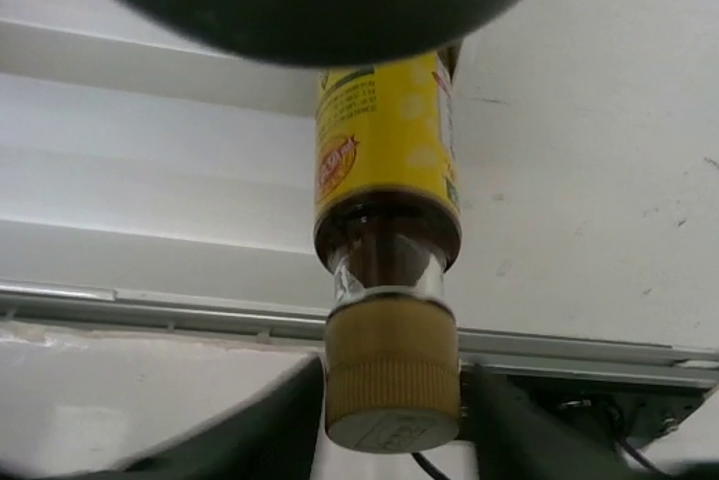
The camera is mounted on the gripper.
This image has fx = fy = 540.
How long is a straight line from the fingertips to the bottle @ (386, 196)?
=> 0.046 metres.
